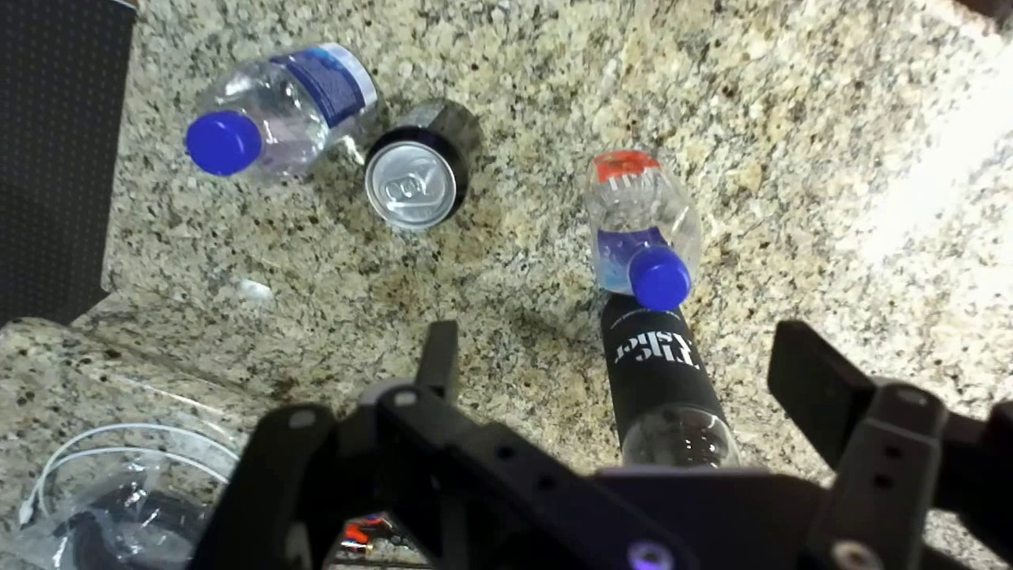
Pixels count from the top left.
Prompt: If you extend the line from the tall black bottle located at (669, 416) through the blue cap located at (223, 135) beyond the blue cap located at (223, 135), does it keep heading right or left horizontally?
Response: left

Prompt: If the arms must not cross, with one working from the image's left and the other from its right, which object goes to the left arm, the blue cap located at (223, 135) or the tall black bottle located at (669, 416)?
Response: the blue cap

